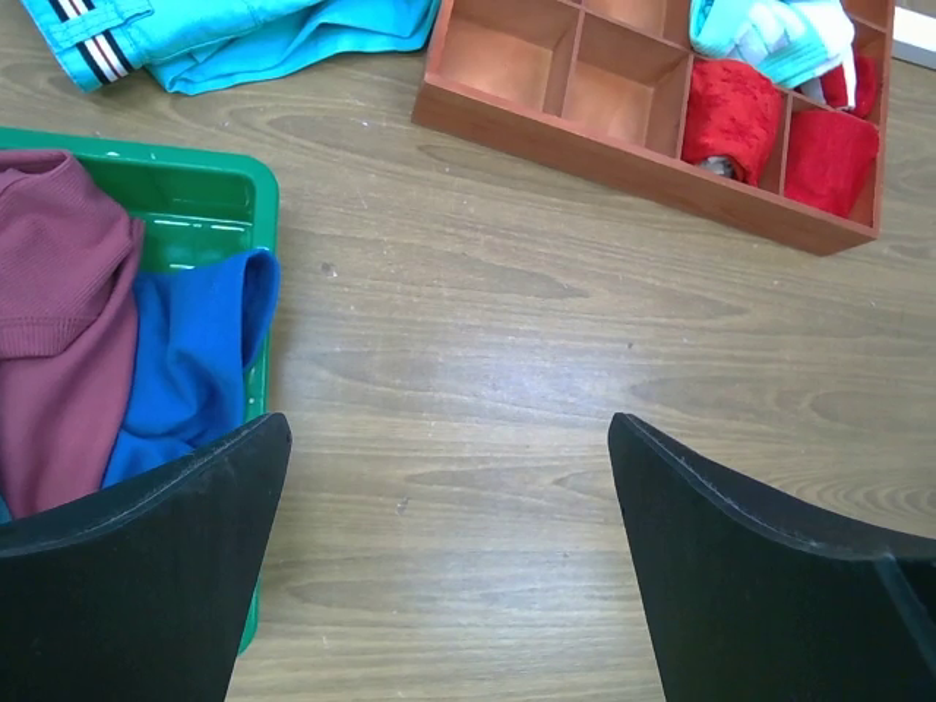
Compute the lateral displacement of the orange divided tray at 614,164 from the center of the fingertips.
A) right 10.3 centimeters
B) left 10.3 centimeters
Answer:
A
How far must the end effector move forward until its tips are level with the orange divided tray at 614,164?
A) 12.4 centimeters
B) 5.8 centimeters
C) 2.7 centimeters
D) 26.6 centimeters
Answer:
D
